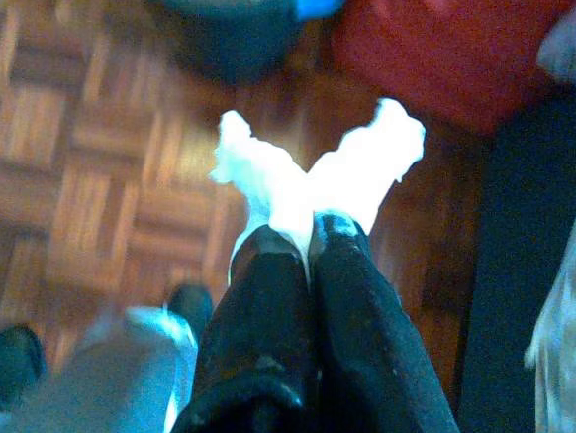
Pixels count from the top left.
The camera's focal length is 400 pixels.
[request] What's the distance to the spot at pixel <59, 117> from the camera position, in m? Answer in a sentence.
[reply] From the viewpoint of this photo, the spot at pixel <59, 117> is 0.634 m away.
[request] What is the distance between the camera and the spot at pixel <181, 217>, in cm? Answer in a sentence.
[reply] The spot at pixel <181, 217> sits 64.5 cm from the camera.
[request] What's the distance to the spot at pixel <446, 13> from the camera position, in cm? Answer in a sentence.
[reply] Measured from the camera, the spot at pixel <446, 13> is 47.9 cm away.
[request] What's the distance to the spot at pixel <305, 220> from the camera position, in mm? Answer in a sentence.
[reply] From where the picture was taken, the spot at pixel <305, 220> is about 82 mm away.
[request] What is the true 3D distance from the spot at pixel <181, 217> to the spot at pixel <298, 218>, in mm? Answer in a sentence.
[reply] The distance separating the spot at pixel <181, 217> and the spot at pixel <298, 218> is roughly 589 mm.
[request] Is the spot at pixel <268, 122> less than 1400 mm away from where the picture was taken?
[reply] Yes.
